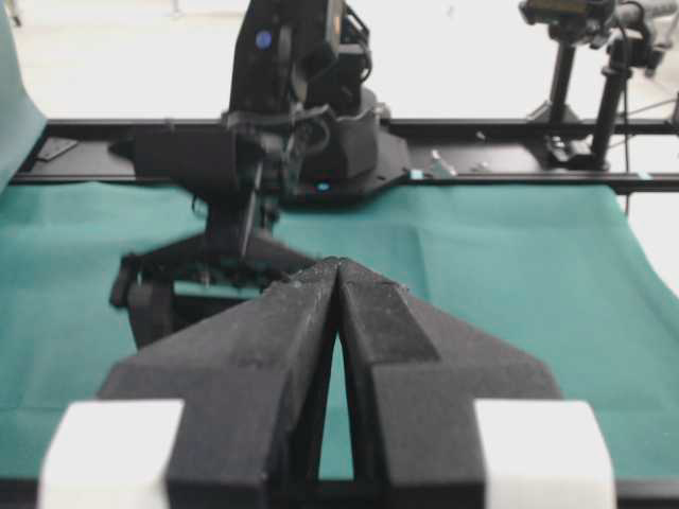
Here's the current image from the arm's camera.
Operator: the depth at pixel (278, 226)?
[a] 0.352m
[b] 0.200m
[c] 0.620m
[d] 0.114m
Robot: c
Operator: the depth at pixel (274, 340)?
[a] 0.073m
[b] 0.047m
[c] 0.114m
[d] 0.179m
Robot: a
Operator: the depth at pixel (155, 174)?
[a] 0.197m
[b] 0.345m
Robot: b
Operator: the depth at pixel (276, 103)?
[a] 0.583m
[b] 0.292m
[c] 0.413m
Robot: c
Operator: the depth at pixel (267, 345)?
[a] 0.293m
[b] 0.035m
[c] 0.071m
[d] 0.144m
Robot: c
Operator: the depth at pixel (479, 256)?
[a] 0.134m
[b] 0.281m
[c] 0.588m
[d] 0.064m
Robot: c
